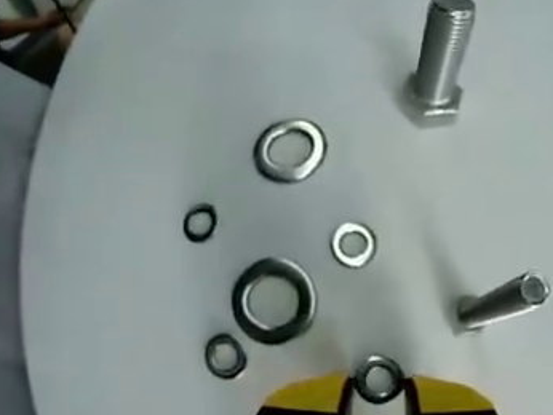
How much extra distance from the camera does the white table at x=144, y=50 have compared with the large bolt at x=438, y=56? Approx. 5 in
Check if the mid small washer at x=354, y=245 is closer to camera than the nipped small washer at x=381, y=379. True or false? False
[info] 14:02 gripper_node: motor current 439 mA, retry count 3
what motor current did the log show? 439 mA
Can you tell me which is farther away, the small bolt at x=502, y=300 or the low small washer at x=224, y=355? The low small washer
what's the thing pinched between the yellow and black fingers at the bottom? a small metal ring
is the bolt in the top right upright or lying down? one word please upright
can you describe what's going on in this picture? a gripper with yellow and black fingers is holding a small metal ring over a pale, rounded surface. several metal rings of different sizes lie scattered around, and two bolts stand on the right side.
